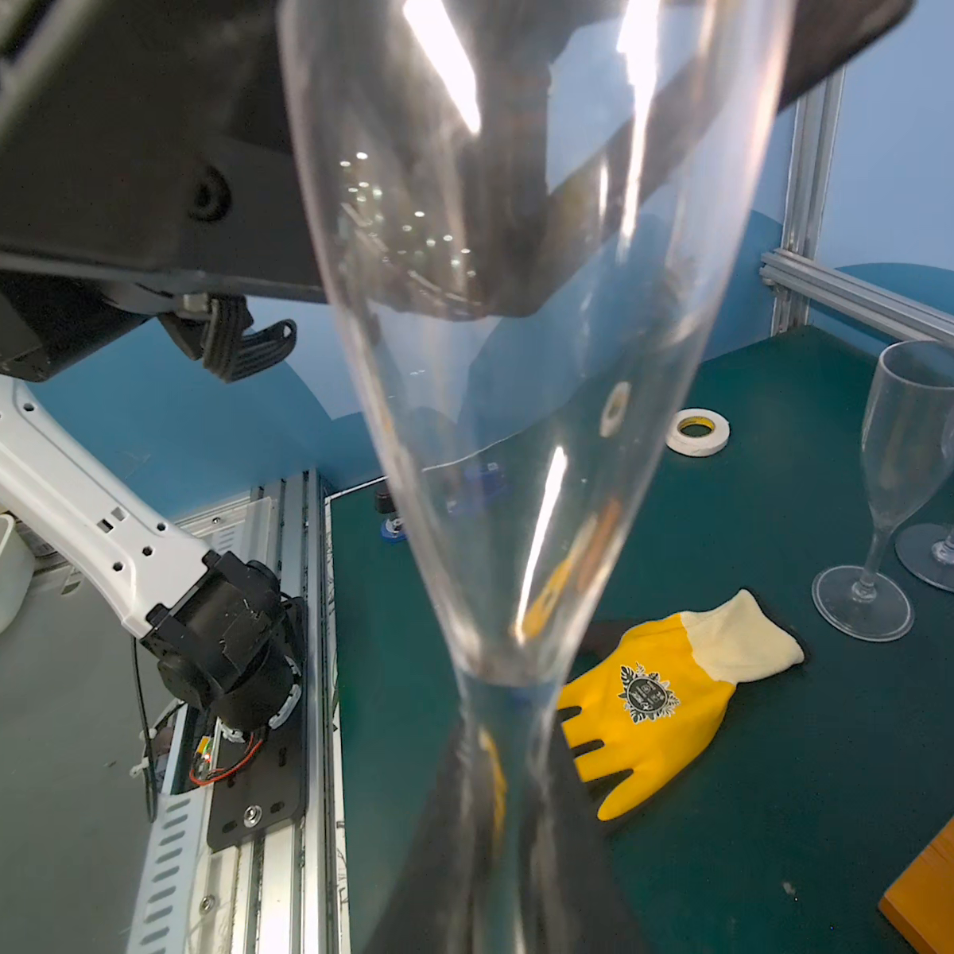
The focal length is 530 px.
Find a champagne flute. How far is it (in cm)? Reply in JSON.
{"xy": [928, 389], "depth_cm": 30.5}
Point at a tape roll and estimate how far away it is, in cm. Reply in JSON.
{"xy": [701, 445], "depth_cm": 62.1}
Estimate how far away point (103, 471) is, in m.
0.345
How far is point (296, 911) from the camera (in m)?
0.355
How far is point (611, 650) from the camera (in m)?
0.434
